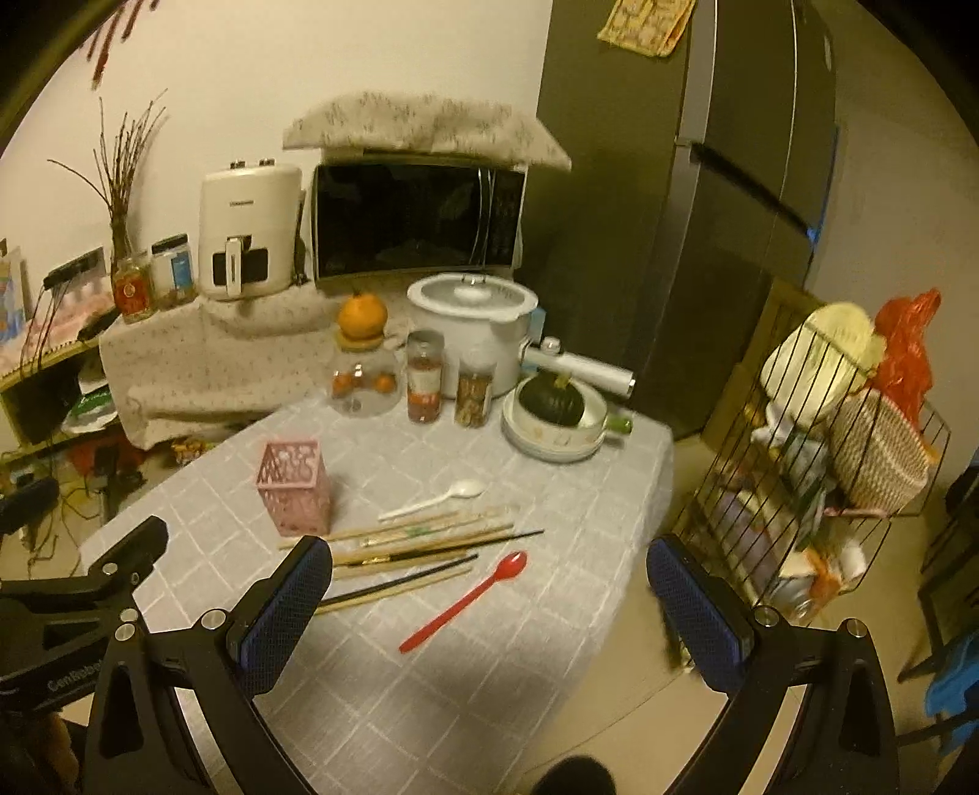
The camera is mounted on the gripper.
From the lens, the green squash at [549, 395] is about 55 centimeters away.
Going straight from the green squash at [549, 395] to the pink holder at [287, 506] covers 39 centimeters.
A straight line from the red spoon at [514, 561] to the white spoon at [467, 490] would be 13 centimeters long.
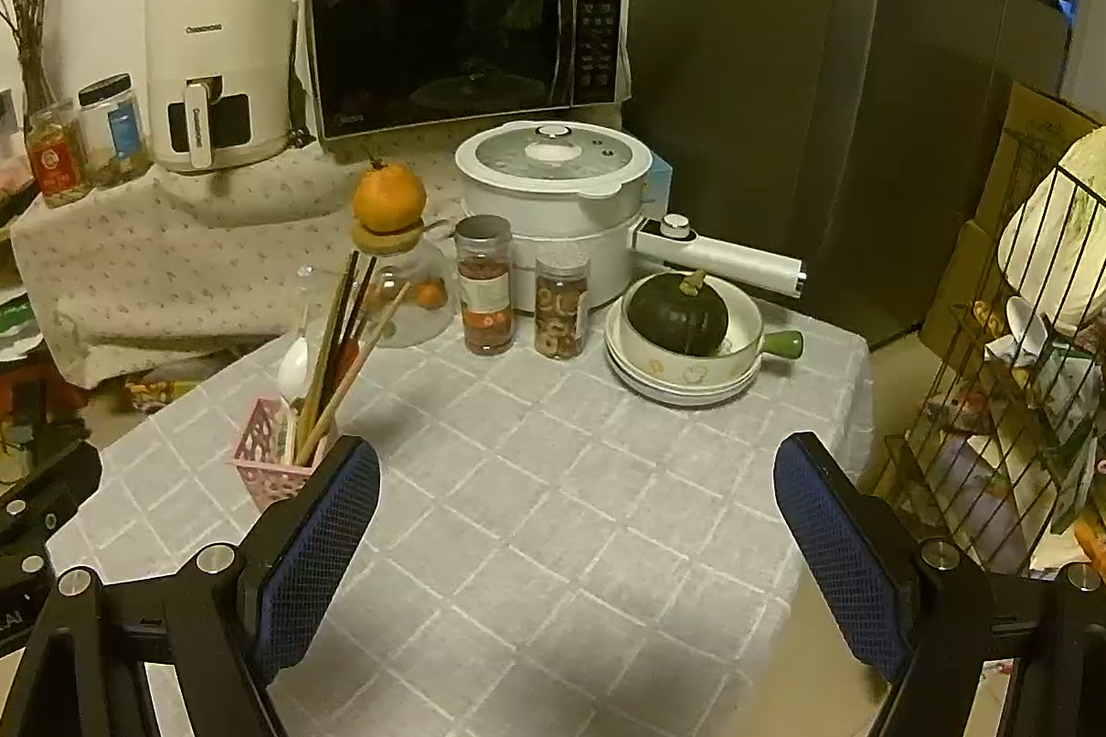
From the lens, the white cooker at [563, 180] is about 59 centimeters away.
Going straight from the white cooker at [563, 180] to the green squash at [675, 312] covers 18 centimeters.
